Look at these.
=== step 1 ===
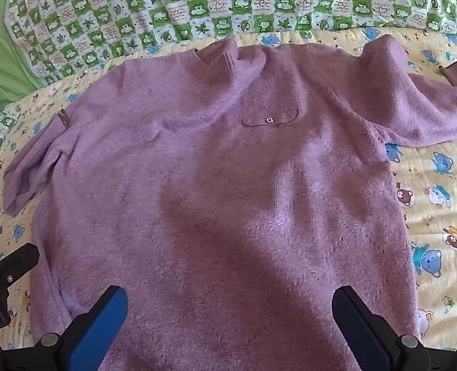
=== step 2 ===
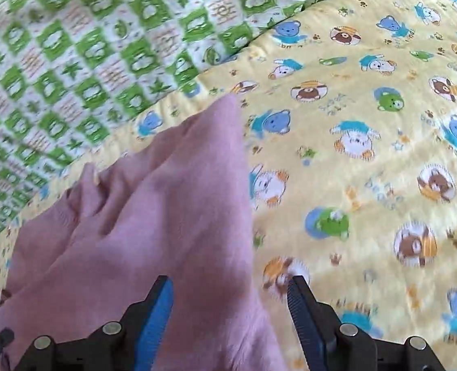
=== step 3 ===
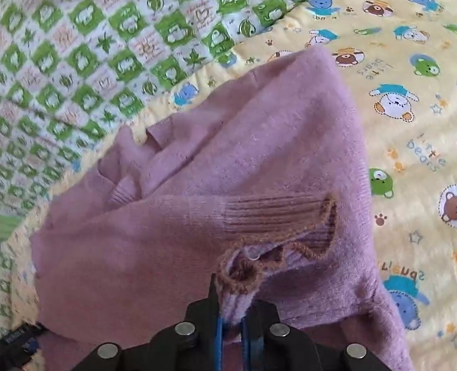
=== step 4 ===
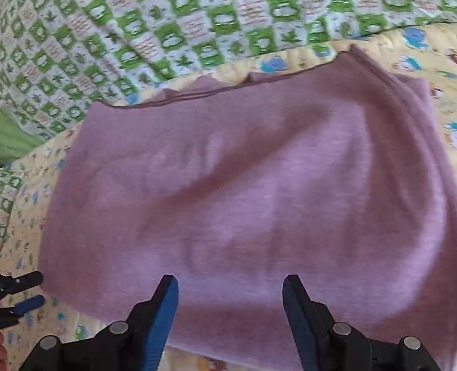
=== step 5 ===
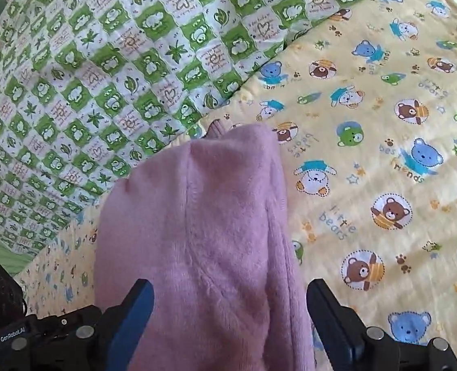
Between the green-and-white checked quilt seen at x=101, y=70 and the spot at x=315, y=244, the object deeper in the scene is the green-and-white checked quilt seen at x=101, y=70.
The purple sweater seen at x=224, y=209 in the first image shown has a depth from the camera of 21.9 centimeters.
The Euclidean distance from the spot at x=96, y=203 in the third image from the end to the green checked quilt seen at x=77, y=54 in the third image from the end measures 20.1 centimeters.
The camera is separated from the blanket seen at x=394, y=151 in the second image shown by 15.2 centimeters.
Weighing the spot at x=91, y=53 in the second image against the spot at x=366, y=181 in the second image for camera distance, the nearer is the spot at x=366, y=181 in the second image.
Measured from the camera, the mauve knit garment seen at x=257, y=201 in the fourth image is 18.5 centimeters away.
